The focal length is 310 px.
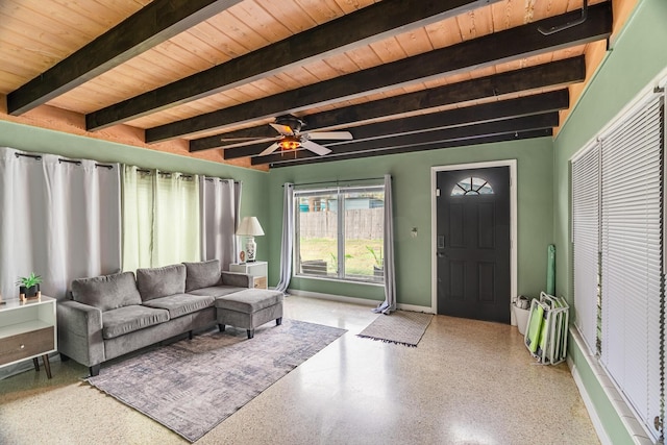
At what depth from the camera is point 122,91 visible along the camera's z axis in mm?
2875

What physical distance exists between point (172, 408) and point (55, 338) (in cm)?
150

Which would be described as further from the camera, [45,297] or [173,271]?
[173,271]

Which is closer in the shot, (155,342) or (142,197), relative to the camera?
(155,342)

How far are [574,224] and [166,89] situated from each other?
3878mm

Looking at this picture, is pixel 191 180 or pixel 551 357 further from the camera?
pixel 191 180

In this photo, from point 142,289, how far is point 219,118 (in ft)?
7.44

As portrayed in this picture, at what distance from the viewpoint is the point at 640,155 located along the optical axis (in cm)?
157

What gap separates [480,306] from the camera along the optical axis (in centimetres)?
441

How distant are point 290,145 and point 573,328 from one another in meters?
3.23

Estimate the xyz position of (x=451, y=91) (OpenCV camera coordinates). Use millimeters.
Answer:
(1048, -1163, 2777)

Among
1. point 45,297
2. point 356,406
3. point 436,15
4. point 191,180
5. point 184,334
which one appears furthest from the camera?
point 191,180

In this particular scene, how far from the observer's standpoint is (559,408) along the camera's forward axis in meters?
2.39

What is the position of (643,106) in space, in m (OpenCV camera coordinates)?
(1.47, -0.55, 1.49)

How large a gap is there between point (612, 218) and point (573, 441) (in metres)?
1.46

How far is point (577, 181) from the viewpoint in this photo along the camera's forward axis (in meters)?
2.83

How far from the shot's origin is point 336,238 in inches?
220

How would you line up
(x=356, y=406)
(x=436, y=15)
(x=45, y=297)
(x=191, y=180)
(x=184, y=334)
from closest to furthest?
(x=436, y=15) < (x=356, y=406) < (x=45, y=297) < (x=184, y=334) < (x=191, y=180)

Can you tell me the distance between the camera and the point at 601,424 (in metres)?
2.03

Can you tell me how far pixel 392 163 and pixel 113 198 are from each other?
3.87 metres

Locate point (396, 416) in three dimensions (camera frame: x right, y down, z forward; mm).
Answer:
(465, 1428, 2311)

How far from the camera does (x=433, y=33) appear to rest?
1999mm

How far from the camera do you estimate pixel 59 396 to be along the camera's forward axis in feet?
8.48
